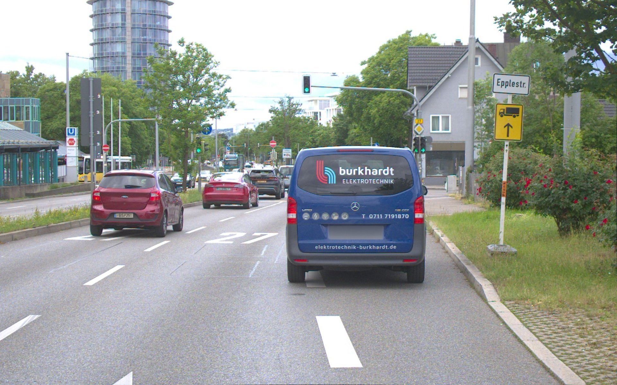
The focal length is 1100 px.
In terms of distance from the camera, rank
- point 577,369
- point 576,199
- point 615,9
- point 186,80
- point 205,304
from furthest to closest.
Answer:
point 186,80, point 576,199, point 615,9, point 205,304, point 577,369

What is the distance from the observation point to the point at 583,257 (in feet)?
55.2

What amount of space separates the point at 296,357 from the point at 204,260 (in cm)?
974

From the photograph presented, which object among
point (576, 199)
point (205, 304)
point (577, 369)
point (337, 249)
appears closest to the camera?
point (577, 369)

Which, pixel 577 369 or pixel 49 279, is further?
pixel 49 279

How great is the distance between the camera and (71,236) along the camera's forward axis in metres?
24.1

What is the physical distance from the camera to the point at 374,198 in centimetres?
1387

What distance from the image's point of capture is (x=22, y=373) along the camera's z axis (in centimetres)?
820

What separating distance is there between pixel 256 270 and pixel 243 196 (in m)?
24.8

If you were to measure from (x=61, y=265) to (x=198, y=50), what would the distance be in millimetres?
35262

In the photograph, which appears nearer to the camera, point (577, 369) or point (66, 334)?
point (577, 369)

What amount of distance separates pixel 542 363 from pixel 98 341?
3.85 m

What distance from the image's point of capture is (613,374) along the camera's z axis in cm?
816

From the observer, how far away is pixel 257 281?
1542 centimetres

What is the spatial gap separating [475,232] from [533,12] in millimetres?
6726

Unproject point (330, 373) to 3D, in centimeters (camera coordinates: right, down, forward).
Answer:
(18, 141, 844)

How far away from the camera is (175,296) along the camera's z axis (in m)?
13.4

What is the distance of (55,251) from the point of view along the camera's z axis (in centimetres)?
1971

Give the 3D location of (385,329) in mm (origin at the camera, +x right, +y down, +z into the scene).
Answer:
(766, 1358, 10650)

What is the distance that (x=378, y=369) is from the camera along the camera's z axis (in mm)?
8526

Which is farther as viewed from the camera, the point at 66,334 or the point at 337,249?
the point at 337,249

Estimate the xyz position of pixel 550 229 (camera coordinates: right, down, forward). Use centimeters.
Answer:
(522, 86, 2353)

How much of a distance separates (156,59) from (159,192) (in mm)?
27480
